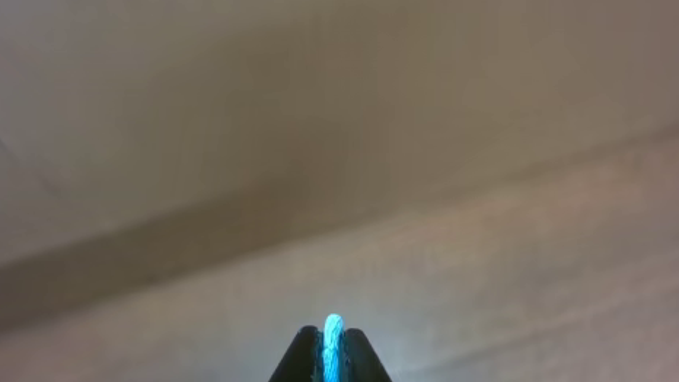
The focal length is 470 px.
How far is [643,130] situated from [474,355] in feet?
1.103

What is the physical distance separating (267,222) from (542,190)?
307 millimetres

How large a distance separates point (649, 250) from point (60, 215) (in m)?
0.557

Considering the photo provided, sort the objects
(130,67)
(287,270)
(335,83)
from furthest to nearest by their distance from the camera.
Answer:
(287,270) > (335,83) > (130,67)

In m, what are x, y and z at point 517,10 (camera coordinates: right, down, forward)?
(0.129, -0.131, 0.341)

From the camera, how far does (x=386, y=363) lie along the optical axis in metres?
0.452

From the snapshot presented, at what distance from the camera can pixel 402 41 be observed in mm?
331

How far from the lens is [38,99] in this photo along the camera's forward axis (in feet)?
0.916

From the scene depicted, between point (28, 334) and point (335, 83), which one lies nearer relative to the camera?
point (335, 83)

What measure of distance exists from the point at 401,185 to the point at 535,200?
153 millimetres

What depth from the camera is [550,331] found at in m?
0.455

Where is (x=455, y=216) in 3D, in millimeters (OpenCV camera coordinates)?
(127, 28, 523)

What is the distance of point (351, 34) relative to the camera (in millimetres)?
311

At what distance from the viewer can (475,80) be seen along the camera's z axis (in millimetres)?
396

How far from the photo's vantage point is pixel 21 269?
429 millimetres

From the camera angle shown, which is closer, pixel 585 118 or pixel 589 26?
pixel 589 26

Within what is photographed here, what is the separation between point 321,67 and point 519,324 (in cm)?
31.3

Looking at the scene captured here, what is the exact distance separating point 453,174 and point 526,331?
174mm

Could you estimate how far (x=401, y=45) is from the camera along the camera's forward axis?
335mm

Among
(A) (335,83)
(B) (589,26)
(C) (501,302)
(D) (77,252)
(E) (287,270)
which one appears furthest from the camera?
(E) (287,270)

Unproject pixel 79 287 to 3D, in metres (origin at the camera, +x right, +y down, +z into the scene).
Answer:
(-0.276, 0.103, 0.495)

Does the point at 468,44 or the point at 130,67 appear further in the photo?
the point at 468,44

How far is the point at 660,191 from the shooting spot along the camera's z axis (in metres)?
0.521
